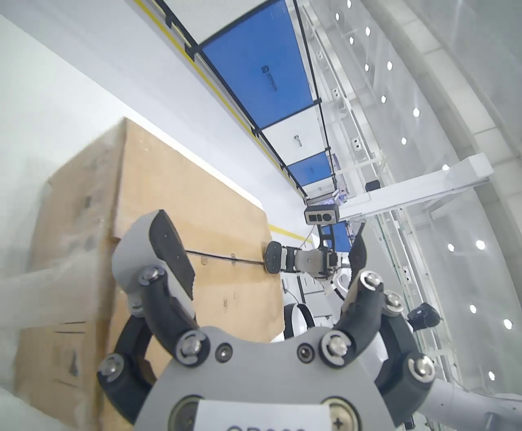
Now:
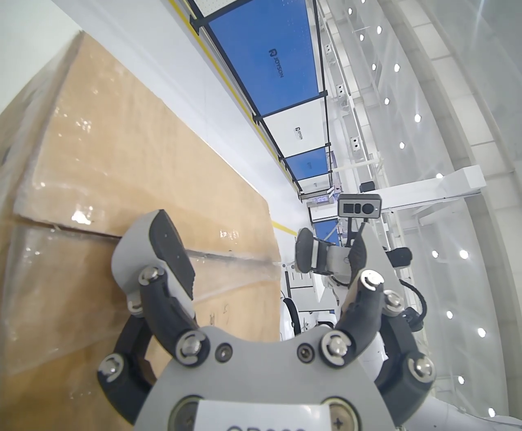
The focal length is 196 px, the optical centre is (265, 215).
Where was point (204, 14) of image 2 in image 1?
[198, 42]
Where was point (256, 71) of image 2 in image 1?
[251, 88]
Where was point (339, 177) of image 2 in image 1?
[344, 179]
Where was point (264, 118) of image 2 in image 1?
[263, 130]
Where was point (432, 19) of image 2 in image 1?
[419, 15]
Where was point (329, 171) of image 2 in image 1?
[332, 174]
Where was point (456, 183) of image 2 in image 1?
[463, 173]
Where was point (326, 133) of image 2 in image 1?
[325, 138]
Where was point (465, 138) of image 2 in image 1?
[466, 127]
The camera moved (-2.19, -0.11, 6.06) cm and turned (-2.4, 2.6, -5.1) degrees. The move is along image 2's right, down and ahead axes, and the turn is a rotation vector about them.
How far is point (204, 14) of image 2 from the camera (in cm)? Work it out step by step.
Same point in image 1: (198, 42)
Lens distortion: too large to triangulate
Estimated depth ≈ 158.9 cm
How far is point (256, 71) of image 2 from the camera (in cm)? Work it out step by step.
Same point in image 1: (251, 88)
Lens distortion: small
Corrected for the turn = (251, 88) rotated by (2.4, -2.6, 5.1) degrees = (254, 74)
Parallax in y = 74 − 71 = 3 px, too small to triangulate
Estimated depth ≈ 214.6 cm
